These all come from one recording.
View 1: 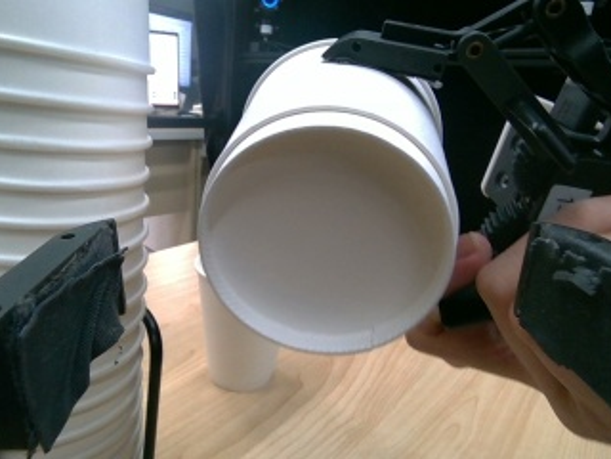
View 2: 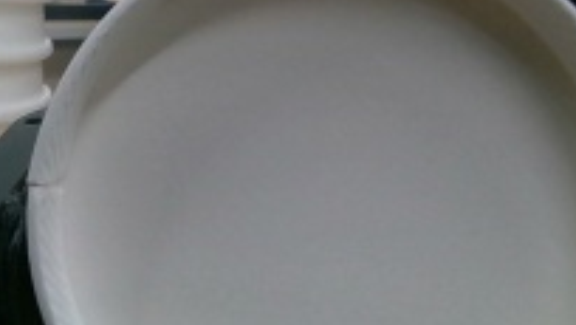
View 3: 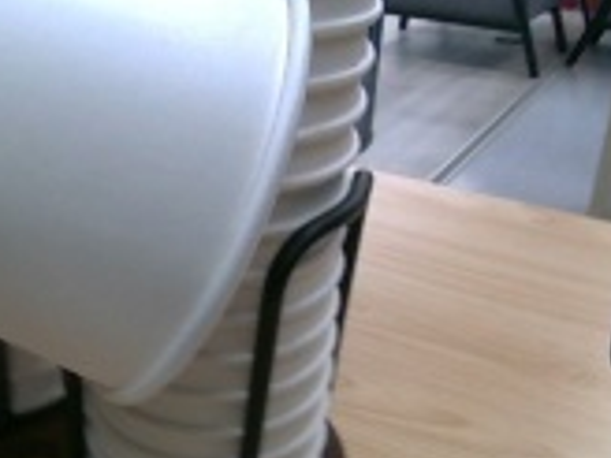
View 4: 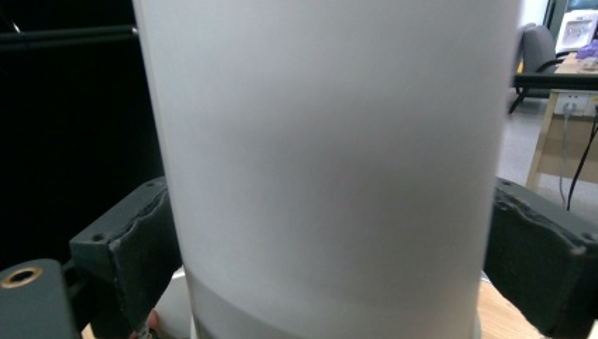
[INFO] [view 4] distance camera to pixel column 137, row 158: 1.014 m
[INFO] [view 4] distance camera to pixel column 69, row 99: 0.833 m
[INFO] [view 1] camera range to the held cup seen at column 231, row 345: 0.340 m
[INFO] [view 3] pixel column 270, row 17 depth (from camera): 0.130 m
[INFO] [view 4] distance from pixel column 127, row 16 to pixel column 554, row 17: 4.607 m
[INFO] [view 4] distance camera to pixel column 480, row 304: 0.401 m
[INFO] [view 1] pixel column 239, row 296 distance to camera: 0.111 m
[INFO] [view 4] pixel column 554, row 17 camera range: 3.570 m
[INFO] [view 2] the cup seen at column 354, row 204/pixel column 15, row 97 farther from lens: pixel column 15, row 97
